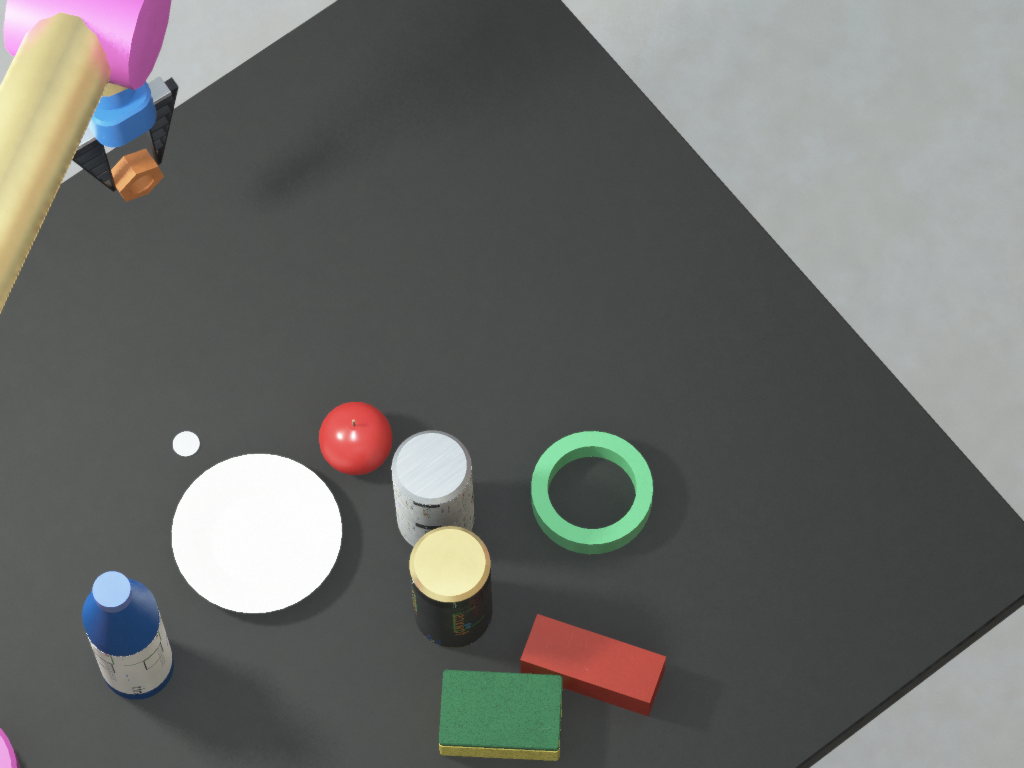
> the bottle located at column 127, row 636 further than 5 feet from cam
Yes
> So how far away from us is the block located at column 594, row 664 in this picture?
9.2 feet
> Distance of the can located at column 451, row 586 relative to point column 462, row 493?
0.3 feet
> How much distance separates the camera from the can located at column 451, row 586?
9.0 feet
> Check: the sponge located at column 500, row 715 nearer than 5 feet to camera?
No
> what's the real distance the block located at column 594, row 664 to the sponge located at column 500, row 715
0.3 feet
